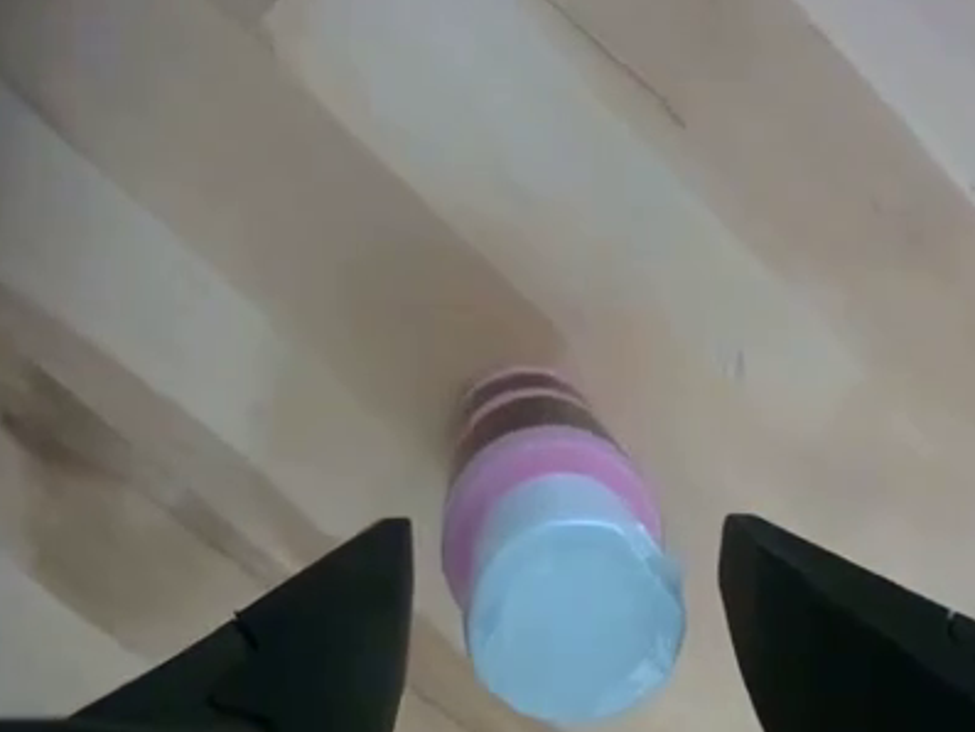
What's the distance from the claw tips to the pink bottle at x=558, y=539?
16 millimetres
